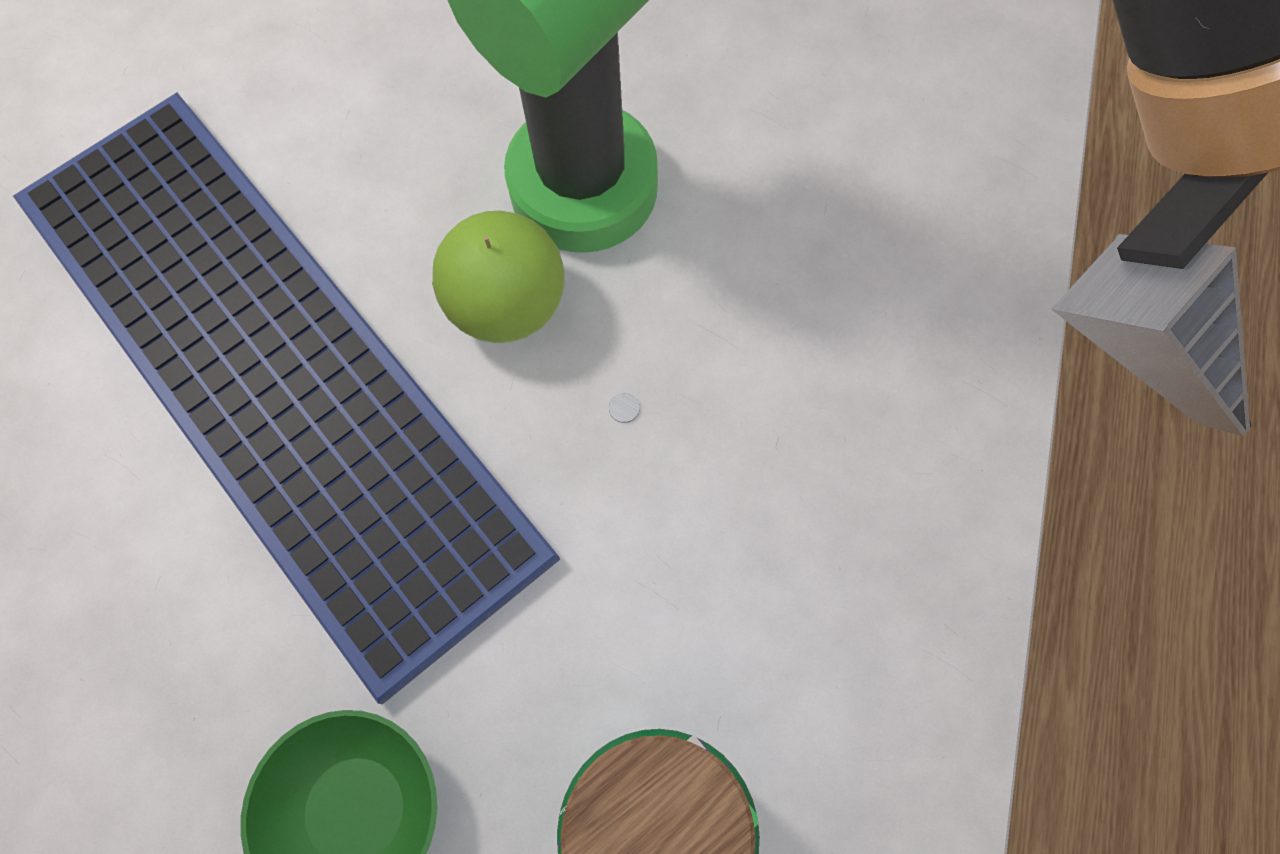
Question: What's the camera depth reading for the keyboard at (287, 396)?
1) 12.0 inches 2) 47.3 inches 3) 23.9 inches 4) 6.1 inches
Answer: 3)

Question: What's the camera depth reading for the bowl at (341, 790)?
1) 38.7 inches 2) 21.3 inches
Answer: 2)

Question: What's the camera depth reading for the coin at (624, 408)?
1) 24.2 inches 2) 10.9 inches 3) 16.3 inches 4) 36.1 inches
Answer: 1)

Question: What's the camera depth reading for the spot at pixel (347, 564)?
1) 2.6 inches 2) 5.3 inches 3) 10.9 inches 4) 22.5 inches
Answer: 4)

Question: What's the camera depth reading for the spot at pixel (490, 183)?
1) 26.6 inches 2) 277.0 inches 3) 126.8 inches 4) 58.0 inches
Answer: 1)

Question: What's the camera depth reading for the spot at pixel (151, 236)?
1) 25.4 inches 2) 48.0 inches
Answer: 1)

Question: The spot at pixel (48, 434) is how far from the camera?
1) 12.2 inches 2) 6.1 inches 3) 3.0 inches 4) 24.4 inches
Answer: 4)

